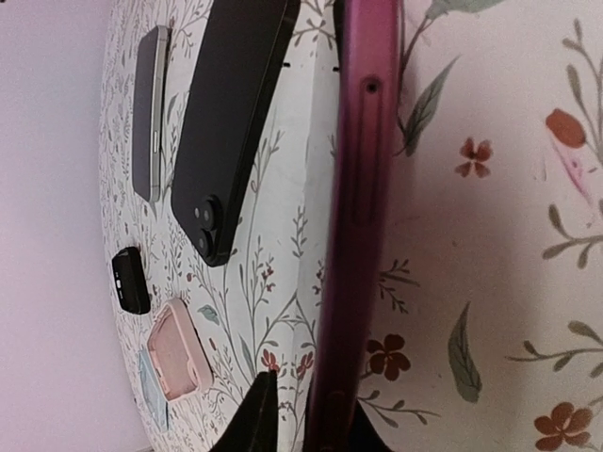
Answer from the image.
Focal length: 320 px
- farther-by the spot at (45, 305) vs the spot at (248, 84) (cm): 34.8
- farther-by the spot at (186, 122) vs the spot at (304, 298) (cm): 4.9
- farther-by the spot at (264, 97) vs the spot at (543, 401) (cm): 6.7
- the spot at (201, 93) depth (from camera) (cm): 16.0
